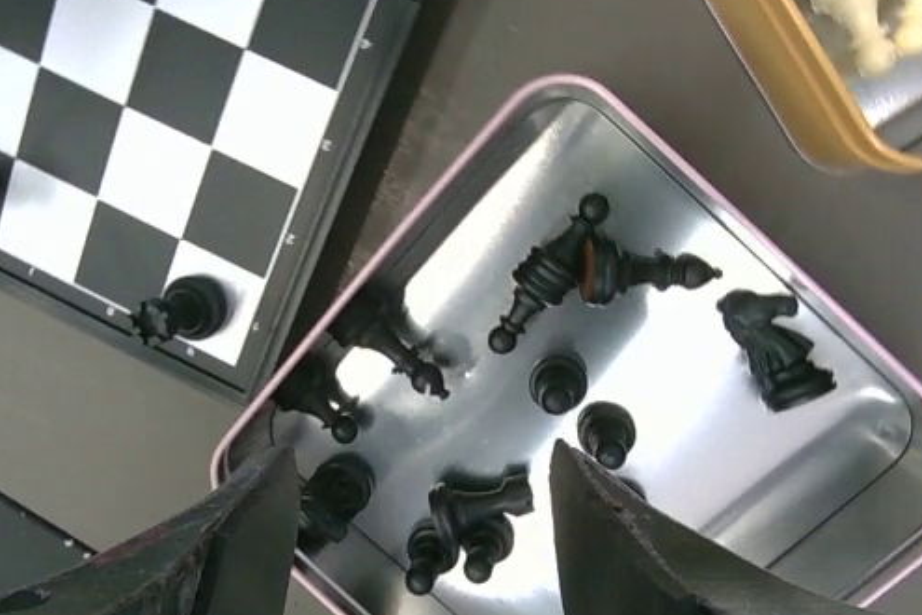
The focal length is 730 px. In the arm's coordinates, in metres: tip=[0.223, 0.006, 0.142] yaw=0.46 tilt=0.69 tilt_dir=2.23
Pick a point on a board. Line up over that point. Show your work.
Board: pixel (168, 79)
Spot straight below the gripper: (483, 352)
Error right in the image ≈ -0.112 m
Error up in the image ≈ 0.097 m
Image right, in the arm's axes = (cos(yaw), sin(yaw)) = (cos(0.46), sin(0.46)) = (0.896, 0.444)
Image up, in the arm's axes = (-sin(yaw), cos(yaw)) = (-0.444, 0.896)
Move = error right * image right + error up * image up = -0.112 * (0.896, 0.444) + 0.097 * (-0.444, 0.896) = (-0.143, 0.037) m
New position = tip + move = (0.223, 0.006) + (-0.143, 0.037) = (0.080, 0.043) m
Distance to move = sqrt((-0.143)^2 + 0.037^2) = 0.148 m
Already lined up (within 0.02 m)? 0.148 >= 0.02, so no
